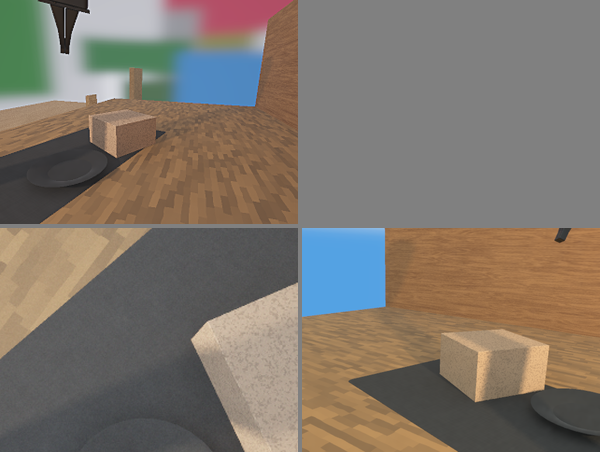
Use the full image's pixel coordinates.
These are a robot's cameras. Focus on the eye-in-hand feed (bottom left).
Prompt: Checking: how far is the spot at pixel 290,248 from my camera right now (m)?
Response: approx. 0.427 metres

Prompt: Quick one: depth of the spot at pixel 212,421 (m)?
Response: approx. 0.393 metres

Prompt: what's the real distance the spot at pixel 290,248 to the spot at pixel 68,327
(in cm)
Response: approx. 23.8 centimetres

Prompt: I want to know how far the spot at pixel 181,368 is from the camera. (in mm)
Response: approx. 400 millimetres

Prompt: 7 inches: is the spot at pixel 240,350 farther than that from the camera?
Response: yes

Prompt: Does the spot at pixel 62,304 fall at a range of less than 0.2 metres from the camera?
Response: no

